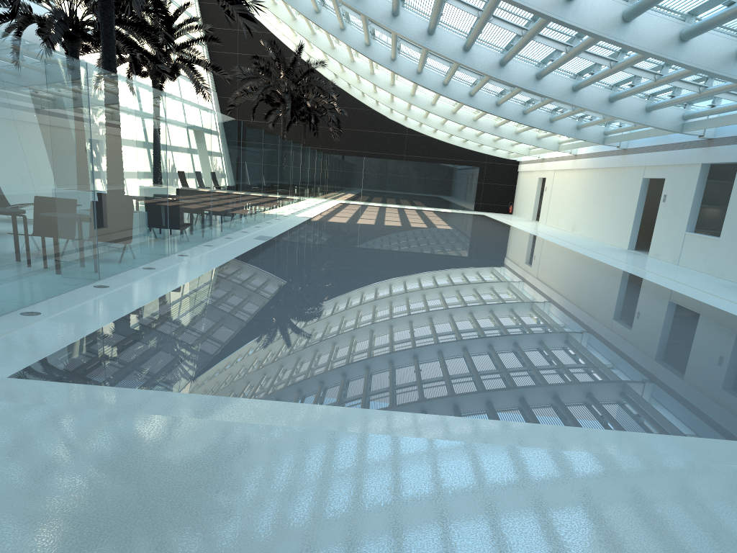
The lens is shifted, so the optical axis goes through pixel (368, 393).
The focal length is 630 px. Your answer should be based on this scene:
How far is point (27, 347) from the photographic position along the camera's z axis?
553 cm

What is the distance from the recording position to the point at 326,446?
3965 millimetres

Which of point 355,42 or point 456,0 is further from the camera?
point 355,42

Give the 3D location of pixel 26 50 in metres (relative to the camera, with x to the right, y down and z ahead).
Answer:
(-3.47, -3.48, 6.38)

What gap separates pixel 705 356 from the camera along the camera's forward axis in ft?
24.1

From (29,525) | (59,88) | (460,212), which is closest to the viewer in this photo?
(29,525)

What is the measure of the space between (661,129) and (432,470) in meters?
15.8

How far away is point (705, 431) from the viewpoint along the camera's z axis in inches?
194

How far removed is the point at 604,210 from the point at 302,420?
2230 cm

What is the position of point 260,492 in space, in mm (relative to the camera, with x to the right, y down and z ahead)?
(-578, 527, 3346)

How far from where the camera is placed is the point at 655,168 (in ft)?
62.9

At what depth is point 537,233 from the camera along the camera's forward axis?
25.3 metres

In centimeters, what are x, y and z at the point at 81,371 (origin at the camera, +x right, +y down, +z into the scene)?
(-232, -17, 507)

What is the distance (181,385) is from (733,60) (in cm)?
1017

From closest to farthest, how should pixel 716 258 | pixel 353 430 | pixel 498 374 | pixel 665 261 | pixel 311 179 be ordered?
pixel 353 430, pixel 498 374, pixel 716 258, pixel 665 261, pixel 311 179

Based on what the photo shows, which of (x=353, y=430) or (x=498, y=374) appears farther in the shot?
(x=498, y=374)

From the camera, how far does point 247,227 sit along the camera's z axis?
56.8 feet

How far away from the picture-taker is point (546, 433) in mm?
4587

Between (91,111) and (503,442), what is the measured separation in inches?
269

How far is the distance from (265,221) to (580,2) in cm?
1208

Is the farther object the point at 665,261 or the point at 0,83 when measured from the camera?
the point at 665,261

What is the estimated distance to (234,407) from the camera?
14.9ft

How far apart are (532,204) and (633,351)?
30.0 meters
